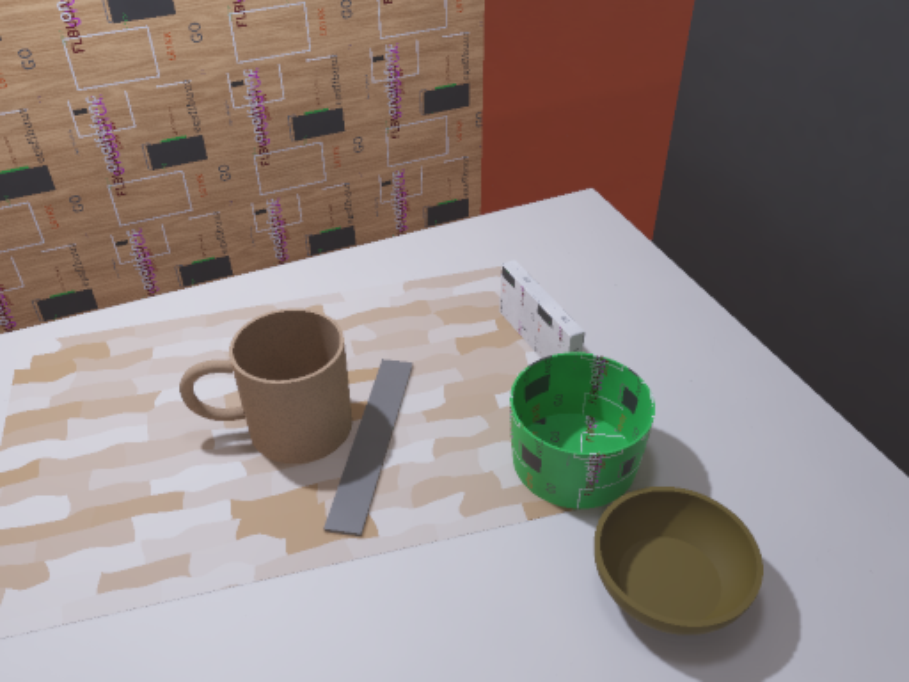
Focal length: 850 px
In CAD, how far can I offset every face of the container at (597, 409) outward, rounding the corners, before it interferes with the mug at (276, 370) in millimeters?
Roughly 120 millimetres.
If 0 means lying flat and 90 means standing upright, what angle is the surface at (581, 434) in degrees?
Roughly 0 deg.
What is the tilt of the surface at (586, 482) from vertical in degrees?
Roughly 4 deg.
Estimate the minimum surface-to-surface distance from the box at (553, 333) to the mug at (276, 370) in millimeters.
Roughly 164 millimetres.
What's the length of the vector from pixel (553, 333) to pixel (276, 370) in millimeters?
Roughly 220 millimetres.
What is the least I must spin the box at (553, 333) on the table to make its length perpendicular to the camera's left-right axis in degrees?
Roughly 27 deg.
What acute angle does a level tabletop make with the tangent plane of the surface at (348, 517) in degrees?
Roughly 0 deg.
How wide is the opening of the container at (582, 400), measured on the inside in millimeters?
Roughly 96 millimetres.
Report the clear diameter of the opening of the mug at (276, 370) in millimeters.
Roughly 75 millimetres.
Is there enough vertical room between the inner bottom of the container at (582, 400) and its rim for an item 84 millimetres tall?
No.
